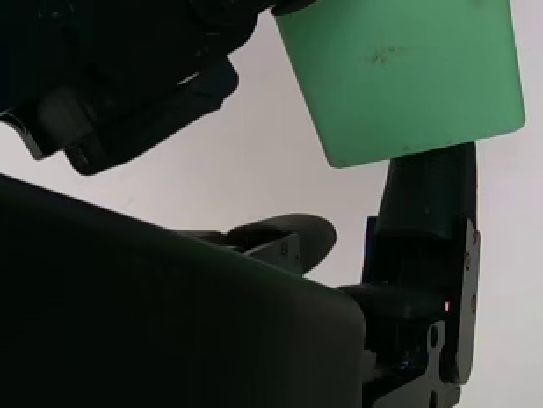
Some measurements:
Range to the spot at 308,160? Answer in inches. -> The camera is 15.0 inches from the spot at 308,160.
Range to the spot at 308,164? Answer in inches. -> The camera is 15.1 inches from the spot at 308,164.
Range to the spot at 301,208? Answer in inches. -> The camera is 16.0 inches from the spot at 301,208.
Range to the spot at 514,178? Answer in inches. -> The camera is 15.5 inches from the spot at 514,178.
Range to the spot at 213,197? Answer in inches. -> The camera is 15.7 inches from the spot at 213,197.
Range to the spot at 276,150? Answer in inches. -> The camera is 14.8 inches from the spot at 276,150.
